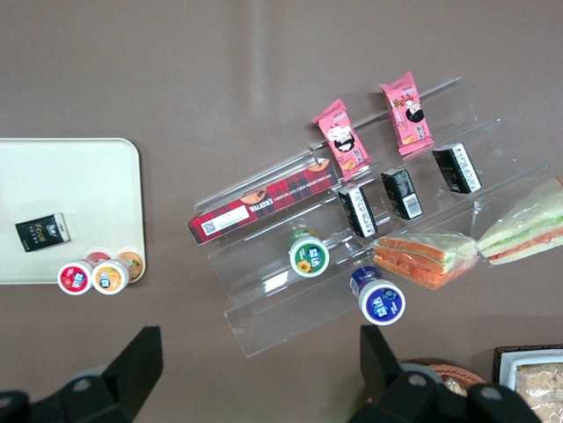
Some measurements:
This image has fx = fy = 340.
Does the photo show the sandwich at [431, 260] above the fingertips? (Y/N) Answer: Y
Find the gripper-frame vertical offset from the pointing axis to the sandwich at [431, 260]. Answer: 3.5 cm down
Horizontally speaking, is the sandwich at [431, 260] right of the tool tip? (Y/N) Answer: Y
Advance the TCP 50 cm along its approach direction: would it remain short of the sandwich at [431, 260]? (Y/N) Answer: N
